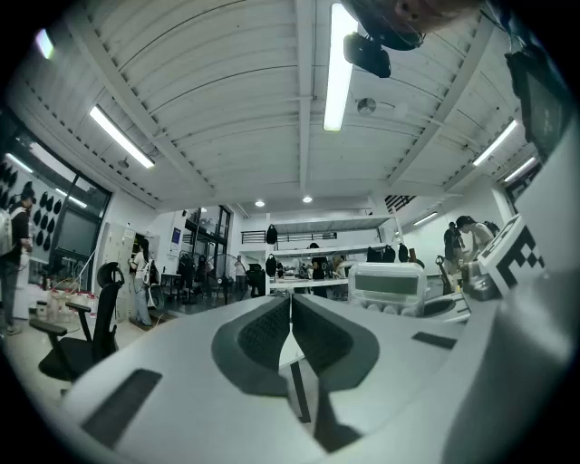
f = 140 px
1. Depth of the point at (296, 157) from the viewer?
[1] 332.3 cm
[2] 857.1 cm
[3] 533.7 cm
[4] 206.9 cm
4
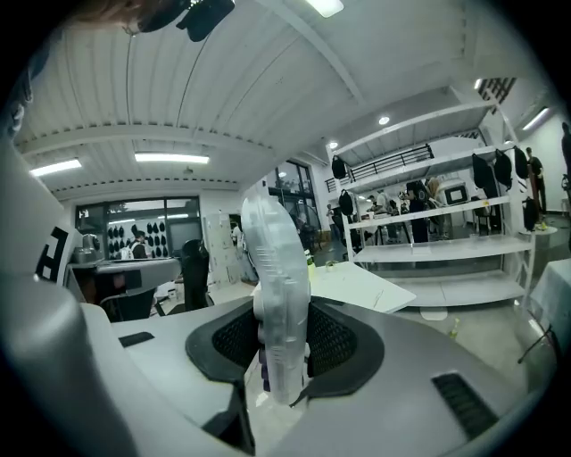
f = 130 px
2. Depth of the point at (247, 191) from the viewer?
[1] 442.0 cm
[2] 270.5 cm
1
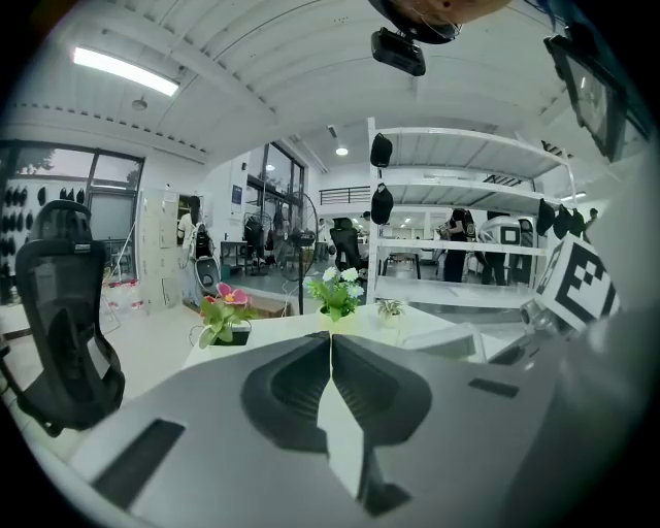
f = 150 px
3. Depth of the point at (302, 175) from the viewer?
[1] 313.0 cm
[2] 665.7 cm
2
